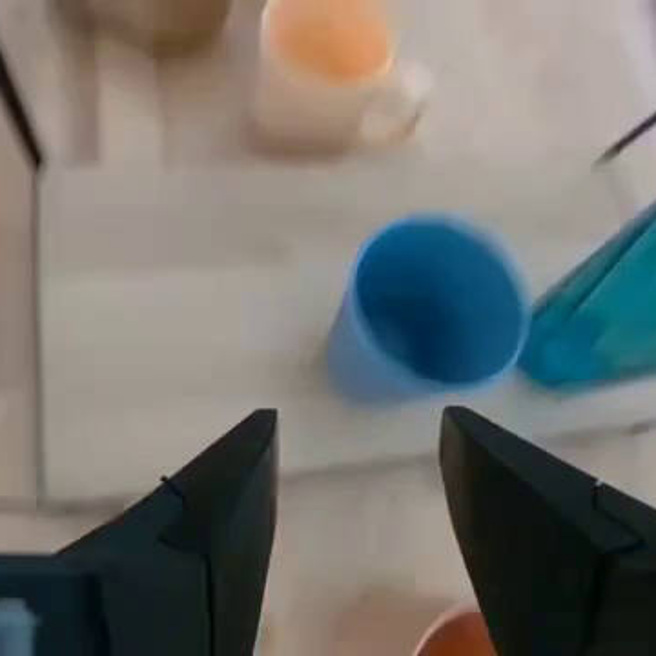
As seen from the camera, a string stretched from the gripper to the pale handle at column 394, row 112 would run in which direction, left or right? Format: JSON
Answer:
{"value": "right"}
To shove the blue cup at column 427, row 338 toward the middle of the image, which side of it do you press on, left or right? Format: JSON
Answer:
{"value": "right"}
